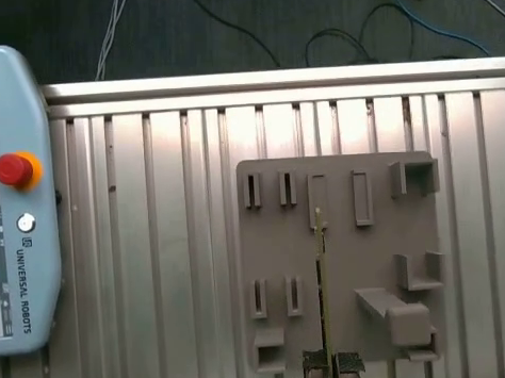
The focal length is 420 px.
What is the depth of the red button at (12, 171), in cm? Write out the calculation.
True span ≈ 2.9 cm
Edge pixels: (9, 185), (18, 154)
Span in pixels = √((18 − 9)² + (185 − 154)²) = 32 px
Distance = focal length × true span / span in pixels = 420 × 2.9 / 32 = 38.1 cm
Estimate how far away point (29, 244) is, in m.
0.395
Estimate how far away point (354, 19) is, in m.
1.316
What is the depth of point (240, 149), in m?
0.448
